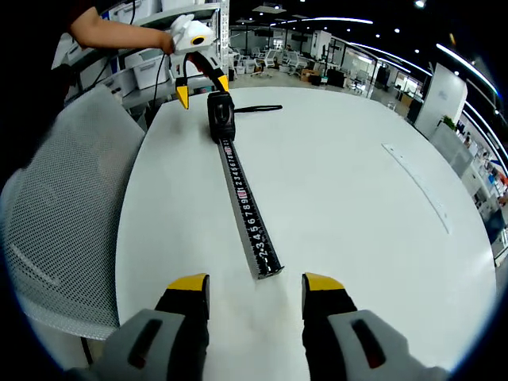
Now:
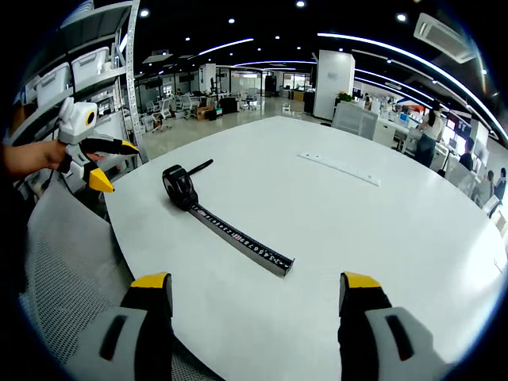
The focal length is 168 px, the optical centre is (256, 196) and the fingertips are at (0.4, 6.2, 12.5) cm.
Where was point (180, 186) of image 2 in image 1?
[216, 114]
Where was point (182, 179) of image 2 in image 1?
[220, 106]
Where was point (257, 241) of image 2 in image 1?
[259, 212]
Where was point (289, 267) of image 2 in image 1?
[271, 272]
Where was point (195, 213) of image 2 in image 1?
[221, 148]
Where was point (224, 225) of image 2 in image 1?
[239, 174]
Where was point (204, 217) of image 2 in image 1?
[226, 155]
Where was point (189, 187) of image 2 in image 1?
[226, 118]
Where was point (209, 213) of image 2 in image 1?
[236, 154]
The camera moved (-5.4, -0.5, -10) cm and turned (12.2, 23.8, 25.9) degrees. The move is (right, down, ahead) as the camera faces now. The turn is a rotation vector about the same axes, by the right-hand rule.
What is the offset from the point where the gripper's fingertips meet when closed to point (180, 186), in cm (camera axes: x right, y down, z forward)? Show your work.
Same point in image 1: (216, 114)
Lens distortion: significant, but it mostly cancels in the depth
Without the rotation = (216, 114) rotated by (-12.2, -23.8, -25.9) degrees = (104, 186)
Disparity in x = 104 − 180 = -76 px
Pixels from centre = 104 − 256 = -152 px
Depth = (focal length × move right − pixels from centre × move ahead) / disparity = (168 × (-5.4) − (-152) × (-10)) / (-76) = (-907.2 − 1520) / (-76) = -2427.2 / (-76) = 31.9 cm
Right of the camera ≈ -15.6 cm
Down from the camera ≈ -1.9 cm
Offset = (right, down, depth) − fingertips = (-15.6, -1.9, 31.9) − (0.4, 6.2, 12.5) = (-16.0, -8.1, 19.4) cm
Between the fingers? no
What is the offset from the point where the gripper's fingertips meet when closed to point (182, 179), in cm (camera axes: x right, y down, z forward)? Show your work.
Same point in image 1: (220, 106)
Lens distortion: significant, but it mostly cancels in the depth
Without the rotation = (220, 106) rotated by (-12.2, -23.8, -25.9) degrees = (107, 176)
Disparity in x = 107 − 182 = -75 px
Pixels from centre = 107 − 256 = -149 px
Depth = (focal length × move right − pixels from centre × move ahead) / disparity = (168 × (-5.4) − (-149) × (-10)) / (-75) = (-907.2 − 1490) / (-75) = -2397.2 / (-75) = 32.0 cm
Right of the camera ≈ -15.3 cm
Down from the camera ≈ -3.4 cm
Offset = (right, down, depth) − fingertips = (-15.3, -3.4, 32.0) − (0.4, 6.2, 12.5) = (-15.7, -9.6, 19.5) cm
Between the fingers? no
